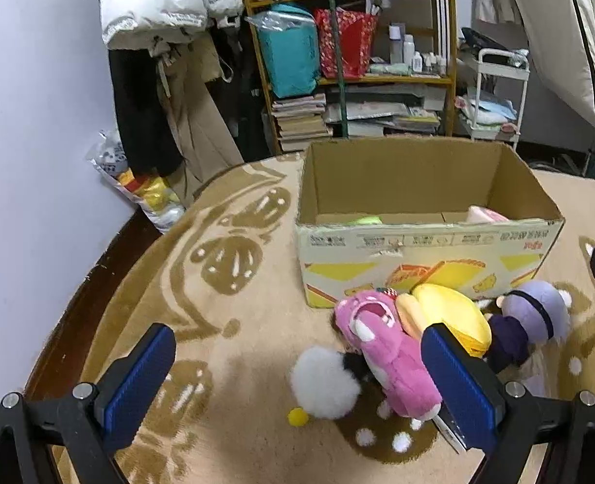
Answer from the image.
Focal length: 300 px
nearer item, pixel 391,280 vs pixel 106,151 - pixel 391,280
depth of pixel 548,235 - 20cm
pixel 132,190 depth (from camera) - 96cm
pixel 188,54 to pixel 391,280 straight line - 98cm
